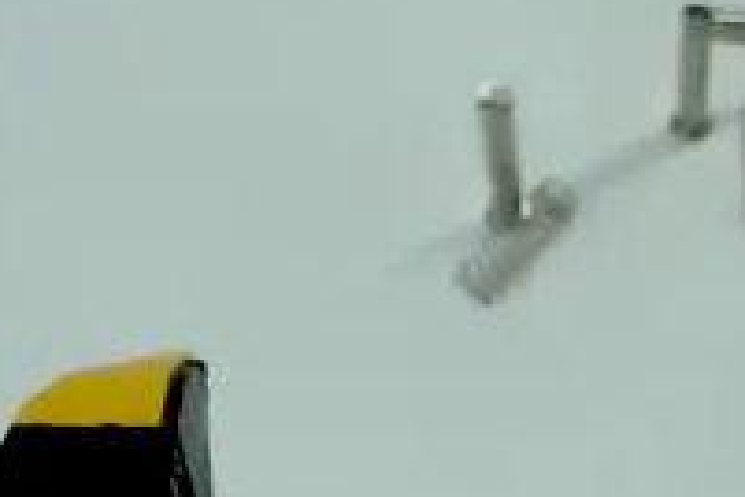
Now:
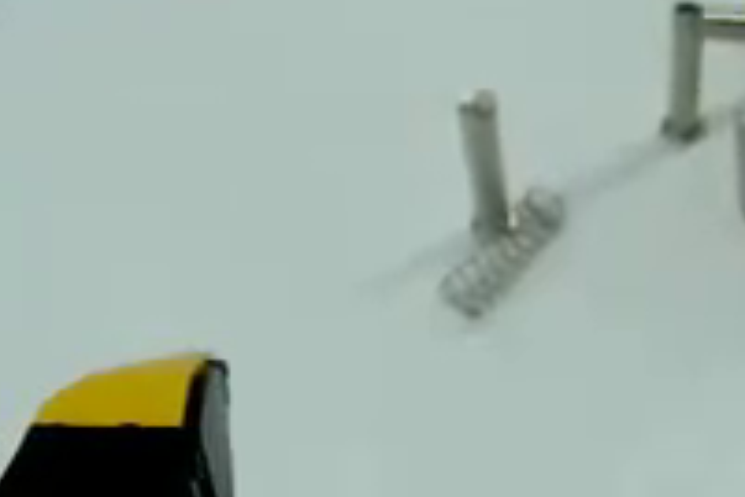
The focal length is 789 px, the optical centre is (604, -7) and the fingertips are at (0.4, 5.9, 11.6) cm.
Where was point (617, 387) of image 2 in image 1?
[622, 372]
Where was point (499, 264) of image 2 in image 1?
[511, 253]
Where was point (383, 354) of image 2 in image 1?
[394, 338]
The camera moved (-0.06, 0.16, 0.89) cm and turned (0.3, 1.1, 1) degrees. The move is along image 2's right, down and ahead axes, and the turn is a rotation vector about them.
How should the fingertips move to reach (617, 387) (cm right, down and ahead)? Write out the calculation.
In image 1: (622, 372)
Lens distortion: large, but it mostly cancels out here
With the camera's turn undone = (622, 372) rotated by (-0.3, -1.1, -1) degrees = (614, 377)
Shift in y = 377 − 387 = -10 px
Pixels from centre = 377 − (-7) = 384 px
Depth = (focal length × move down − pixels from centre × move ahead) ÷ shift = (789 × 0.16 − 384 × 0.89) ÷ (-10) = (126.24 − 341.76) ÷ (-10) = -215.52 ÷ (-10) = 21.6 cm
Right of the camera ≈ 0.4 cm
Down from the camera ≈ 11.8 cm
Offset = (right, down, depth) − fingertips = (0.4, 11.8, 21.6) − (0.4, 5.9, 11.6) = (0.0, 5.9, 10.0) cm
Between the fingers? no
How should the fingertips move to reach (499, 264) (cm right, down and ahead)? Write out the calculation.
In image 1: (511, 253)
Lens distortion: small
With the camera's turn undone = (511, 253) rotated by (-0.3, -1.1, -1) degrees = (500, 260)
Shift in y = 260 − 264 = -4 px, too small to triangulate
Depth ≈ 25.0 cm
Right of the camera ≈ -3.5 cm
Down from the camera ≈ 9.0 cm
Offset = (right, down, depth) − fingertips = (-3.5, 9.0, 25.0) − (0.4, 5.9, 11.6) = (-3.9, 3.1, 13.4) cm
Between the fingers? no
